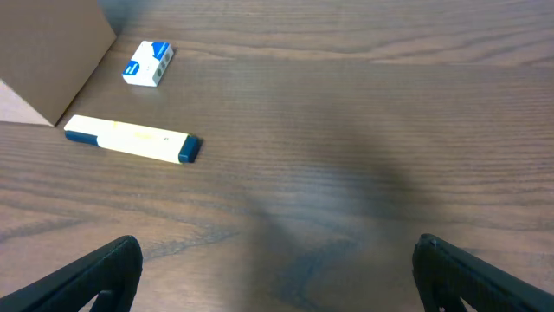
(1) Would turning the camera left swing it toward or away from the small white-blue eraser at (149, 64)?
Solution: toward
(2) Once the picture is rotated 180 degrees, which would have the smaller top-origin y pixel value, the small white-blue eraser at (149, 64) or the yellow highlighter at (130, 138)?
Solution: the yellow highlighter
(3) Does the small white-blue eraser at (149, 64) fall inside the left half of the frame?
Solution: yes
